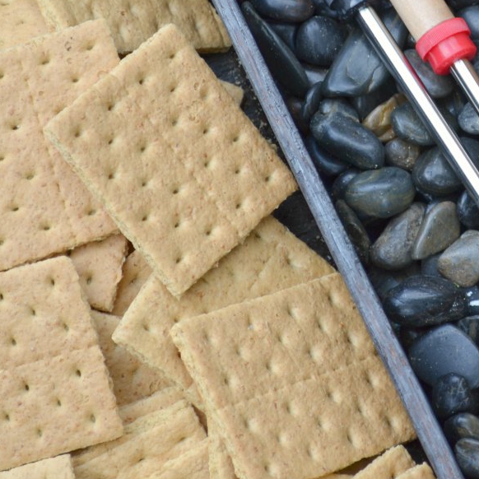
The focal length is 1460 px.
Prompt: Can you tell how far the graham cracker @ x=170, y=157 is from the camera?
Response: 18.4 in

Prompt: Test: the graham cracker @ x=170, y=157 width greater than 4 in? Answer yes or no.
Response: No

